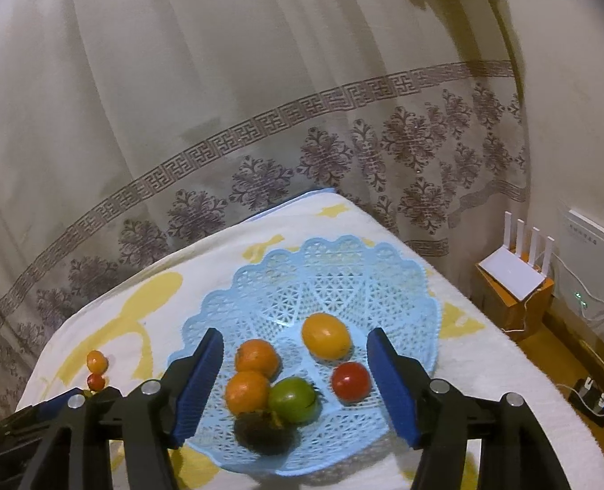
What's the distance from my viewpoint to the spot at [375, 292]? 23.0 centimetres
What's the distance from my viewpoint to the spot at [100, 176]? 45.8 centimetres
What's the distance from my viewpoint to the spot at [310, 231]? 39.2 centimetres
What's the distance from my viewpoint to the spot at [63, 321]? 55.0 centimetres
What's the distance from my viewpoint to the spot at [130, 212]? 52.1 centimetres
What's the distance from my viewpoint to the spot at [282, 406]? 15.7 centimetres
